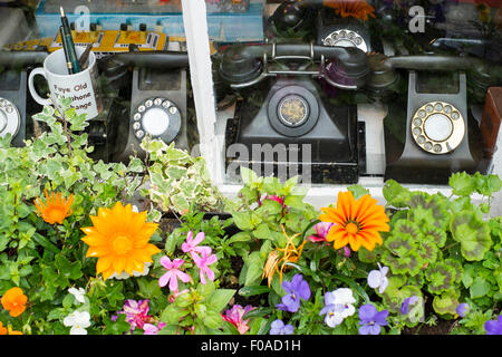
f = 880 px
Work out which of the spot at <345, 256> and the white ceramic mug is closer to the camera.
spot at <345, 256>

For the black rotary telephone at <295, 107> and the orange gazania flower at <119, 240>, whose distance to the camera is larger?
black rotary telephone

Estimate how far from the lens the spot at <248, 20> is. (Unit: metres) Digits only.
1.44

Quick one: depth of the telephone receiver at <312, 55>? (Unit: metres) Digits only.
1.36

